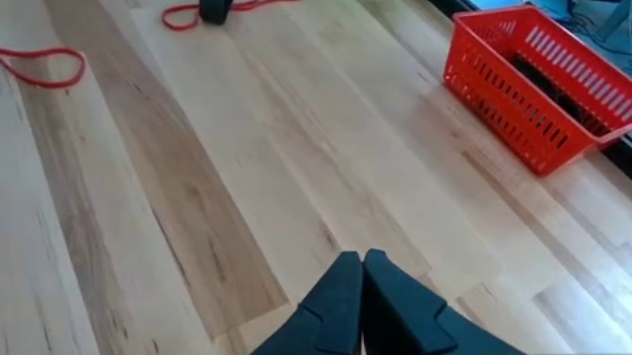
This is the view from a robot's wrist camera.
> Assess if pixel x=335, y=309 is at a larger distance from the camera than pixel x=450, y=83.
No
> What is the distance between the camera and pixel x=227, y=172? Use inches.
About 10.4 inches
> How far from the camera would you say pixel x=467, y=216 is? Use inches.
About 11.2 inches
